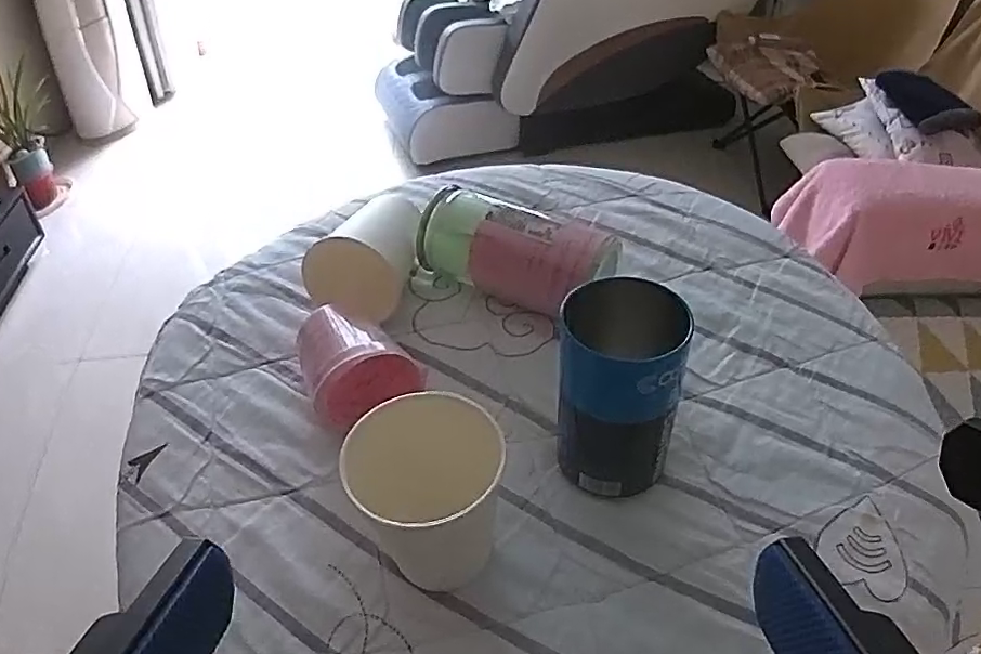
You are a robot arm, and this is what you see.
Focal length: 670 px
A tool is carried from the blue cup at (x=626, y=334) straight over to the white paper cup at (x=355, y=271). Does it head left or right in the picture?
left

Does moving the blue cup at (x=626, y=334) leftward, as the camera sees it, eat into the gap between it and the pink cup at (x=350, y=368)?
yes

